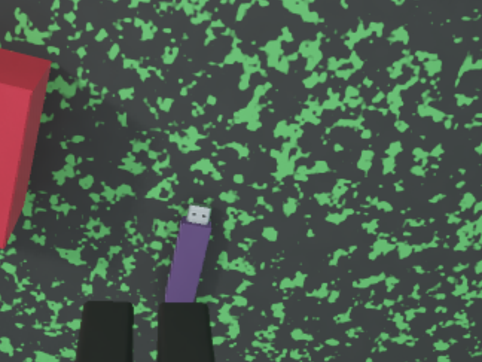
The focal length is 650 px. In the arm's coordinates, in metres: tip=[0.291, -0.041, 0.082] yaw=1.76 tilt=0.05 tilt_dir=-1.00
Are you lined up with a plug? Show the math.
Plug: pixel (189, 253)
Where the gripper would land: (164, 118)
Gap right in the picture ≈ 0.011 m
Gap up in the picture ≈ -0.051 m
Picture right, in the arm's axes = (cos(yaw), sin(yaw)) = (cos(1.76), sin(1.76)) = (-0.188, 0.982)
Picture up, in the arm's axes = (-sin(yaw), cos(yaw)) = (-0.982, -0.188)
Move = gap right * picture right + gap up * picture up = 0.011 * (-0.188, 0.982) + (-0.051) * (-0.982, -0.188) = (0.048, 0.020) m
Target = tip + move = (0.291, -0.041) + (0.048, 0.020) = (0.339, -0.021) m
Distance to move = sqrt(0.048^2 + 0.020^2) = 0.052 m
Lined up (within 0.02 m)? 0.052 >= 0.02, so no
